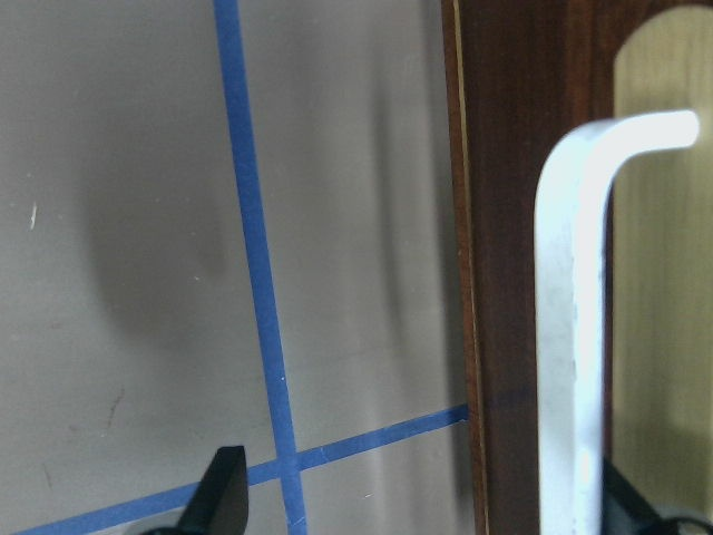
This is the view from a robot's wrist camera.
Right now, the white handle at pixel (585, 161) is 100 mm from the gripper tips.
